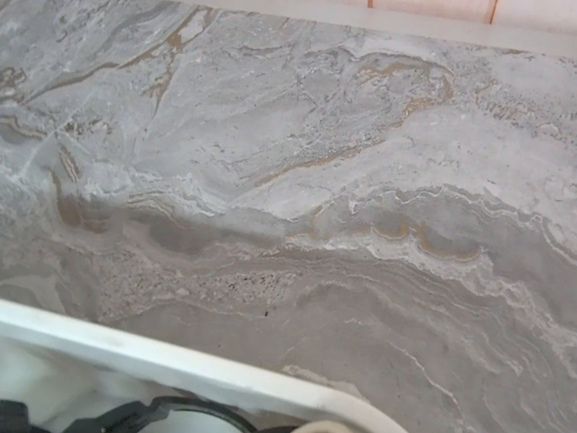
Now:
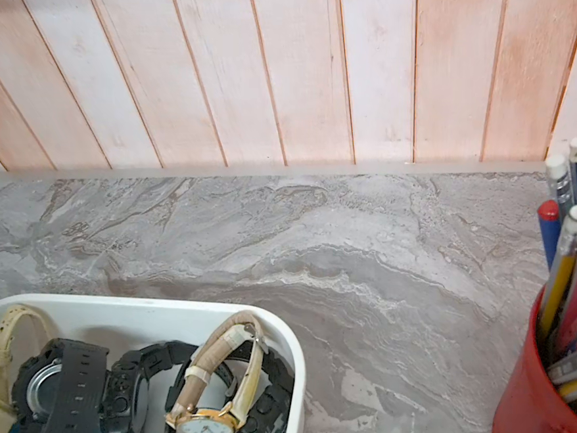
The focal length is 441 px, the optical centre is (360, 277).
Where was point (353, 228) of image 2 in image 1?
[497, 160]
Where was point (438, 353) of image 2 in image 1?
out of view
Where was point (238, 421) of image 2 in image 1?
out of view
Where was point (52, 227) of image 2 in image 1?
out of view
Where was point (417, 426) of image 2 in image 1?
out of view
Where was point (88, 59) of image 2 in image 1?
out of view
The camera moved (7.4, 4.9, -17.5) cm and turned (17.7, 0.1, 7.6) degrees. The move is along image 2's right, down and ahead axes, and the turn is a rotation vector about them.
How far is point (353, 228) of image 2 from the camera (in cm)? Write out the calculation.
Same point in image 1: (497, 160)
Lens distortion: small, but non-square pixels can throw off triangulation
Estimated depth ≈ 41.1 cm
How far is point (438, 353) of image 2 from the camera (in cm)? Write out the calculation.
Same point in image 1: out of view, so can't triangulate
Estimated depth ≈ 32.2 cm
